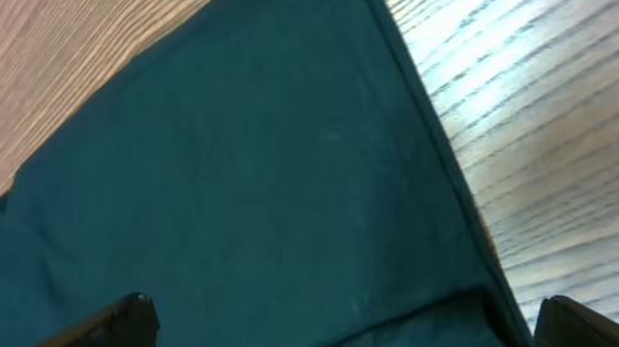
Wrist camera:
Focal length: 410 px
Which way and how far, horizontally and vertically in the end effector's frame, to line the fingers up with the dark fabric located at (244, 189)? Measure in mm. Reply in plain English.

In gripper coordinates, pointing the fingers straight at the dark fabric located at (244, 189) calls for a shift of 64 mm left and 47 mm down.

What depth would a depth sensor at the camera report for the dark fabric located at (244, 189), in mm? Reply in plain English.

The distance between the camera and the dark fabric located at (244, 189) comes out to 254 mm.

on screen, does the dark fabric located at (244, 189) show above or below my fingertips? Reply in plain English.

The dark fabric located at (244, 189) appears above the fingertips in the picture.

